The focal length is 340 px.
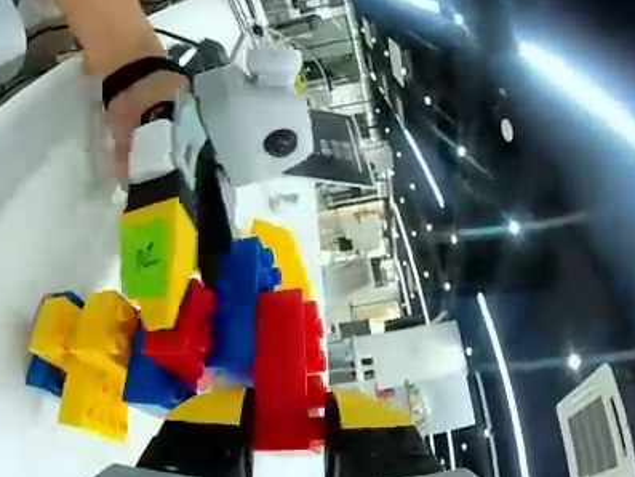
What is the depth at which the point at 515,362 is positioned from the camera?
3.264 metres

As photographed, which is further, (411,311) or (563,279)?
(411,311)

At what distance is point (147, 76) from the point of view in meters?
0.195

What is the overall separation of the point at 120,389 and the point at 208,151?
15.2 cm

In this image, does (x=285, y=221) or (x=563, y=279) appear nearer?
(x=285, y=221)

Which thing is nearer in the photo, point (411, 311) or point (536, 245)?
point (536, 245)

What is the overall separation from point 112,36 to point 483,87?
12.698ft

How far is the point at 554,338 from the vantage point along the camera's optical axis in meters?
2.555

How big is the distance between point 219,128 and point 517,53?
333.0 cm

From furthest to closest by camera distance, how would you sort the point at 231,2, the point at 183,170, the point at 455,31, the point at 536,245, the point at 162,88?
the point at 455,31, the point at 536,245, the point at 231,2, the point at 162,88, the point at 183,170

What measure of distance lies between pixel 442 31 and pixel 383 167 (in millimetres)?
2338

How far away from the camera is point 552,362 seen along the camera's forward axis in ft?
8.407

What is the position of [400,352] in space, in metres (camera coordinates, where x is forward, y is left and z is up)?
(4.716, -1.253, -1.691)

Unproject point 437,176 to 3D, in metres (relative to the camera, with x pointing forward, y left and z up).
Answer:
(4.875, -1.841, 0.926)

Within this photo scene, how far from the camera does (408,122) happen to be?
4981 millimetres

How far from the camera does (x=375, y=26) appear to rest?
475.9 cm

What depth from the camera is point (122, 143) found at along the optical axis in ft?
0.657

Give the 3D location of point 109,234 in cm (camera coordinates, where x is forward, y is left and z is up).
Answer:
(23.0, 16.3, 0.3)

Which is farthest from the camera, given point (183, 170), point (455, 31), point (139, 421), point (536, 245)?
point (455, 31)

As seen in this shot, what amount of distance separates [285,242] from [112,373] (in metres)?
0.401

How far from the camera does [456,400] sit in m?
3.676

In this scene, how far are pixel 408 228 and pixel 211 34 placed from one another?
189.68 inches

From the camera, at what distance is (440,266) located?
4.993 metres
